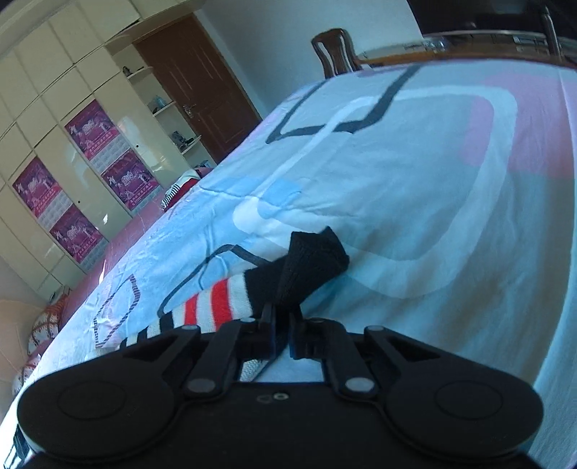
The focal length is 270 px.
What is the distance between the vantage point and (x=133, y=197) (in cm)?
226.5

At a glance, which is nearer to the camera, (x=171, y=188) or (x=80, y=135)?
(x=171, y=188)

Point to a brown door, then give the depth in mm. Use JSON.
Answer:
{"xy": [202, 83], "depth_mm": 2673}

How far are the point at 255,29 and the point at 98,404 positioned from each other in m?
3.087

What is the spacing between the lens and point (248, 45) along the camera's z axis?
2370 mm

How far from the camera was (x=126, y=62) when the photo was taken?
2.007 m

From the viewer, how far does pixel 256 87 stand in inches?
115.15

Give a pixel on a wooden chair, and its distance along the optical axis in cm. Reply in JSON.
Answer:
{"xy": [335, 51], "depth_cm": 171.4}

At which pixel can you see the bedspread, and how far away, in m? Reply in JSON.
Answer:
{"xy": [415, 180], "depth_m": 0.172}

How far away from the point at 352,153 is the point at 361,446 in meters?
0.233

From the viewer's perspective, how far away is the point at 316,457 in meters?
0.039

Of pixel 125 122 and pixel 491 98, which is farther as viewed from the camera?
pixel 125 122

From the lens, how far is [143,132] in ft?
7.017

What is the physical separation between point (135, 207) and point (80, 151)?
2.660 ft

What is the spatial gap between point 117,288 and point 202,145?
9.529 feet

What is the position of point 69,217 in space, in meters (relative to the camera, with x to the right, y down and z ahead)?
(-1.999, -0.277, 1.926)

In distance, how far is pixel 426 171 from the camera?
0.171 meters

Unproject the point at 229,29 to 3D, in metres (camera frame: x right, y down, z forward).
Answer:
(-0.611, -2.486, 2.289)

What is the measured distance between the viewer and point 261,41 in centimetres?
222.0

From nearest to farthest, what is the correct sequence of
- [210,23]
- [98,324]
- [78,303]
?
1. [98,324]
2. [78,303]
3. [210,23]
